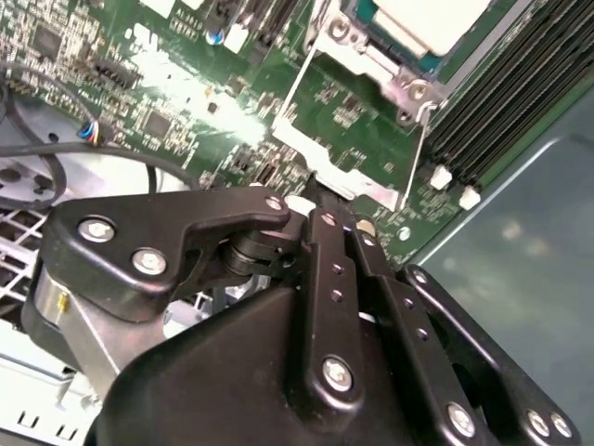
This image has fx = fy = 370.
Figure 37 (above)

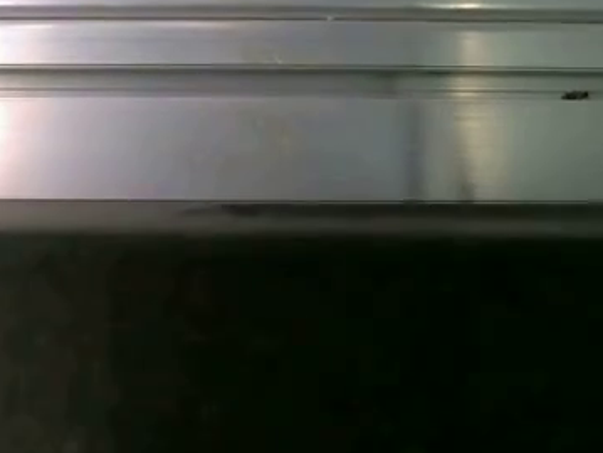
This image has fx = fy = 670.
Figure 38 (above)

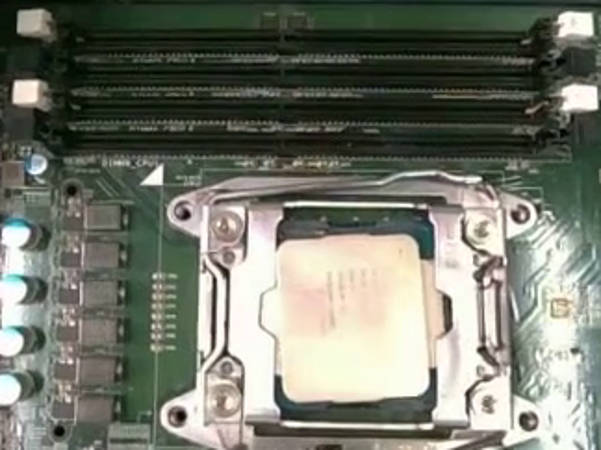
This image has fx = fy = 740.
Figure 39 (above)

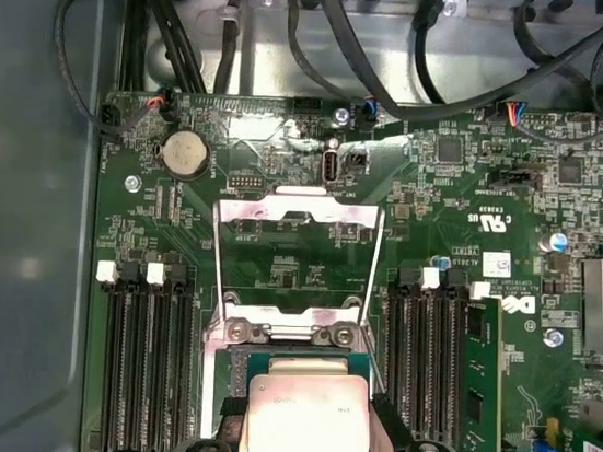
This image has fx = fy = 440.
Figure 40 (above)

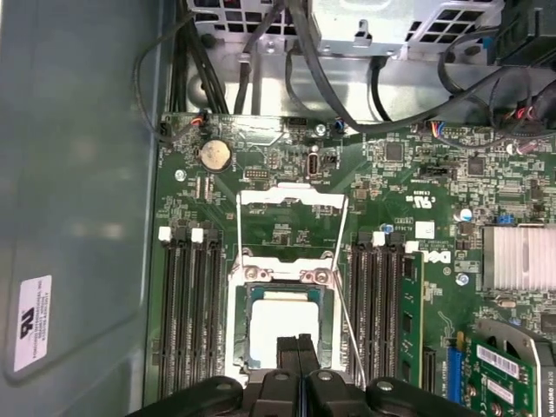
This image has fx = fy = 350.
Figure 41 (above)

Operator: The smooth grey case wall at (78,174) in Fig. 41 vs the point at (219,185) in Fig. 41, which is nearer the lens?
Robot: the smooth grey case wall at (78,174) in Fig. 41
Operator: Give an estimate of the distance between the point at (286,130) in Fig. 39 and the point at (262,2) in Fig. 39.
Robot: 4.0 cm
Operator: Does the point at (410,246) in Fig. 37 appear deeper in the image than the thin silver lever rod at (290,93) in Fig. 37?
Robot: yes
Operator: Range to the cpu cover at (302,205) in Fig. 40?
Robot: 15.4 cm
